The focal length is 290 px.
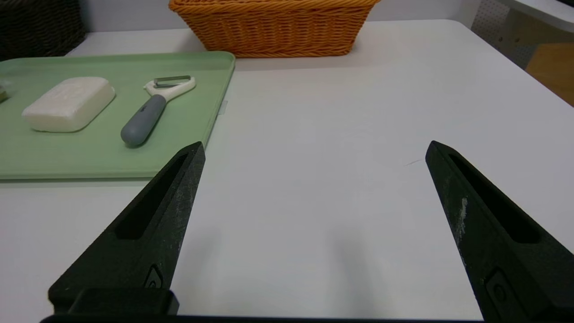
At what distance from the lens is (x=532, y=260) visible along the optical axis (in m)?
0.065

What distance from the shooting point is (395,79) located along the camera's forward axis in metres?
0.381

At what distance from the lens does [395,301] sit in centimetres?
17.5

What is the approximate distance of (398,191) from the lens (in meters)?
0.238

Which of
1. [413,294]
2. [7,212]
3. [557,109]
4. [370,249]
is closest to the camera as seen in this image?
[413,294]

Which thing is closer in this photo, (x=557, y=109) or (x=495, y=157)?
(x=495, y=157)

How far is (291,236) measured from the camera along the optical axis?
0.211m

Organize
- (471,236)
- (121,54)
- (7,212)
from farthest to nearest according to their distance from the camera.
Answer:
(121,54) > (7,212) > (471,236)

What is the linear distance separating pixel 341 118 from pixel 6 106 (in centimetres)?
41.3

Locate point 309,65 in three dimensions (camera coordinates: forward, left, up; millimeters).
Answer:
(422, -29, 142)

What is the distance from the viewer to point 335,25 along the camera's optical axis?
0.399 meters

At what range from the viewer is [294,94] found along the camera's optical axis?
35.9cm

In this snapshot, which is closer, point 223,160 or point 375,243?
point 375,243

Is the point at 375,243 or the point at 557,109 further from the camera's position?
the point at 557,109

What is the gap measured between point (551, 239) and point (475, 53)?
45.5 centimetres

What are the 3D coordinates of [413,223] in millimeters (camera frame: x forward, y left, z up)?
(216, -92, -44)

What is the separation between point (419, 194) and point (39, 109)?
38.5 cm

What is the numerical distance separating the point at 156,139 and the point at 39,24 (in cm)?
33.6

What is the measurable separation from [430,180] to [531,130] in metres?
0.141

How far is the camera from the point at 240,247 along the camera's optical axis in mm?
207

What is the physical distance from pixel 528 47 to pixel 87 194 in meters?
1.036

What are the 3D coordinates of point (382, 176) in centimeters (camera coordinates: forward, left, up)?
(25.2, -8.1, -1.1)

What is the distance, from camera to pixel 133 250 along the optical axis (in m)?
0.069
